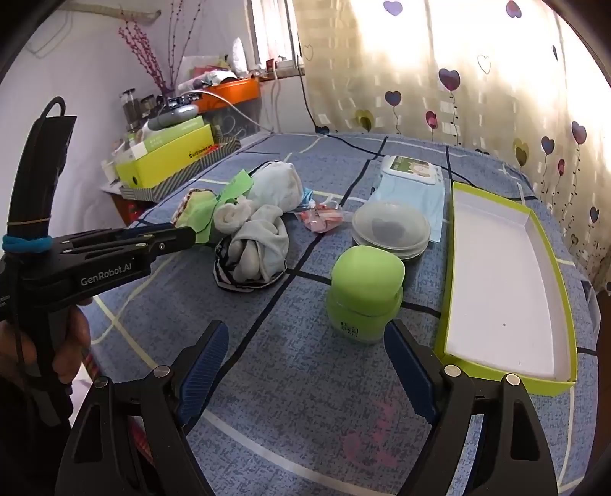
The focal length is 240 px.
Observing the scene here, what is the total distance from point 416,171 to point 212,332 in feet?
0.858

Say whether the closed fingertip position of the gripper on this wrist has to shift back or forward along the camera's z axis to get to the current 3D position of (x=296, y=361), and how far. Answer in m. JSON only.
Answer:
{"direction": "forward", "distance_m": 0.040}

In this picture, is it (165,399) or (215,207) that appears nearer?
(165,399)

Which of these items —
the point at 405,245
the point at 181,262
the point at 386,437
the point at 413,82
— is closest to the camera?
the point at 386,437

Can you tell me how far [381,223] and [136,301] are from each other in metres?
0.281

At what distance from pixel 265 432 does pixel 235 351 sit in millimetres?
73

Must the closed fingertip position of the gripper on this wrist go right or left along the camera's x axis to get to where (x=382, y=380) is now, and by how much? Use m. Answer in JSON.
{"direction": "right", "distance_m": 0.056}

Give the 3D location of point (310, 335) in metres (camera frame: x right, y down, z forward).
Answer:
(0.005, 0.062, 0.185)

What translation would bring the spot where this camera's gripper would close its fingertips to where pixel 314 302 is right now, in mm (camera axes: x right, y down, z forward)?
(8, 2, 79)

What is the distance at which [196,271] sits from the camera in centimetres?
25.5

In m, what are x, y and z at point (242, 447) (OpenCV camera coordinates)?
(-0.043, 0.130, 0.119)

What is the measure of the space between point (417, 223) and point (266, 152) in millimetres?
456

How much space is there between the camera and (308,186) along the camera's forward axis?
372mm

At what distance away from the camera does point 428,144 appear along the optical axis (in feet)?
1.608

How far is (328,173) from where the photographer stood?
402mm

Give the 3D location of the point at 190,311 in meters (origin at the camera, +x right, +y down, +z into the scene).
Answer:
(-0.114, 0.052, 0.211)

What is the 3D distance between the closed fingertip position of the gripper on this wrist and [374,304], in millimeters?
43

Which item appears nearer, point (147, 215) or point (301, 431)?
point (301, 431)

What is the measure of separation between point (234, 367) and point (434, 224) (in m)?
0.229

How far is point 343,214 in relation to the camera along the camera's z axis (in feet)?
0.827

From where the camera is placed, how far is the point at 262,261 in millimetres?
202

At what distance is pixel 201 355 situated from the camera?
0.080 m

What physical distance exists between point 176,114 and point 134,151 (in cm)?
15.3

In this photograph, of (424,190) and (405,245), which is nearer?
(405,245)

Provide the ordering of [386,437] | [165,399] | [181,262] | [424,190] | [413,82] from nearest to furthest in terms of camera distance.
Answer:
[165,399], [386,437], [424,190], [181,262], [413,82]

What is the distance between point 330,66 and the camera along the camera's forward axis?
45.4 cm

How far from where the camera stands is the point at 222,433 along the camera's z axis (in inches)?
4.98
